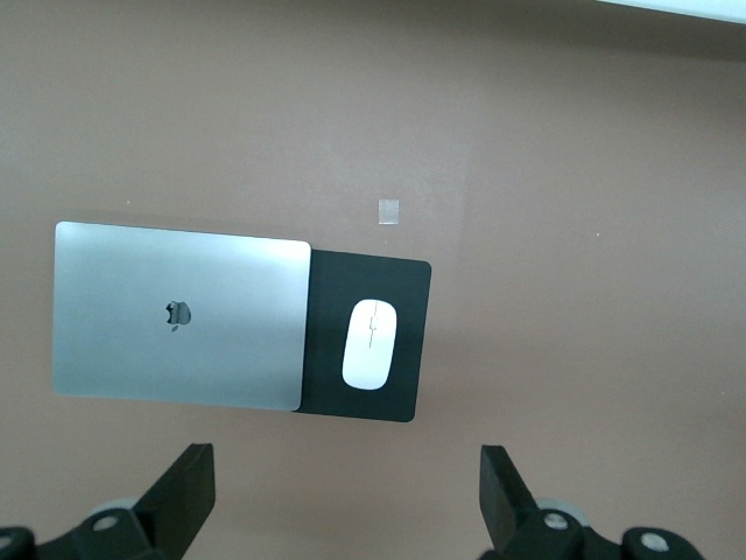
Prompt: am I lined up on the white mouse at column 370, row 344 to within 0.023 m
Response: no

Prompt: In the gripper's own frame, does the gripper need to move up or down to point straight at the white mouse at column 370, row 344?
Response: down

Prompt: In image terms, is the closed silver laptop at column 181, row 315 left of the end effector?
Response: yes

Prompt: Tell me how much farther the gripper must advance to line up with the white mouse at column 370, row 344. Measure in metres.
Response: about 0.396 m

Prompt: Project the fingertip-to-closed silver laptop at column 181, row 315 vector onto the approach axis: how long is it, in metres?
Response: about 0.382 m

